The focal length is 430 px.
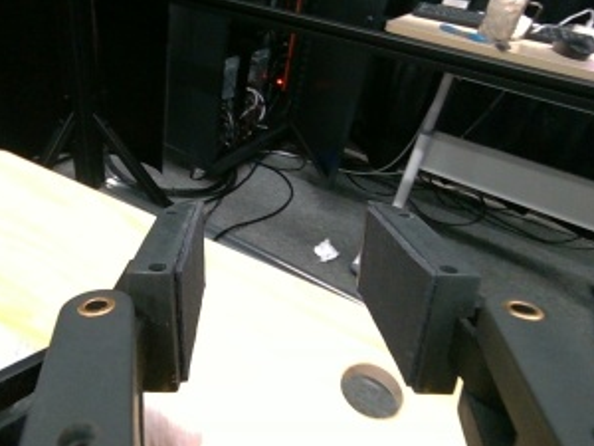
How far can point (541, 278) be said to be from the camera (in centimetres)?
157.3

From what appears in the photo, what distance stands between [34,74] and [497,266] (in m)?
1.650

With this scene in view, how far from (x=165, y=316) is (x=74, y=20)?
1.384 metres

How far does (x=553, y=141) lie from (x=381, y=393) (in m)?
1.652

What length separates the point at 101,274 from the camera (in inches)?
15.61

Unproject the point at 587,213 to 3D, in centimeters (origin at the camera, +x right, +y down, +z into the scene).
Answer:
(89.7, -3.1, 144.5)

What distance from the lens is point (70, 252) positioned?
0.412 meters

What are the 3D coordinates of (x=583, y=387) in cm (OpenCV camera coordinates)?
(3.5, 2.0, 5.7)

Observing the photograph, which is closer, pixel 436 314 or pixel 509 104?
pixel 436 314

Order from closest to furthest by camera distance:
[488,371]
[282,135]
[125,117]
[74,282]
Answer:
[488,371]
[74,282]
[125,117]
[282,135]

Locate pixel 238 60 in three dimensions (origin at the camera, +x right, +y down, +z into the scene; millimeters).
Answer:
(-233, -639, 1673)

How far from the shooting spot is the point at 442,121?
170.5 cm

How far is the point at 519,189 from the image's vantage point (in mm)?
1493

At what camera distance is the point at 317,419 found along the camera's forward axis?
32.3 cm

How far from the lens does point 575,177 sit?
55.67 inches

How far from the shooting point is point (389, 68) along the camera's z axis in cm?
180.0

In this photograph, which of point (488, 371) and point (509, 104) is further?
point (509, 104)

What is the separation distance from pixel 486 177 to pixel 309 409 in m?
1.374

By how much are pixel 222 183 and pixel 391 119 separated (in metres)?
0.770

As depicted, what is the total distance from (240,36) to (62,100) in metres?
0.701

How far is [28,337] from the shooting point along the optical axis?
1.072 feet

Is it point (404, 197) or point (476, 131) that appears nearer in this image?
point (404, 197)

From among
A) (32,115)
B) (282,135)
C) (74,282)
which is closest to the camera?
(74,282)
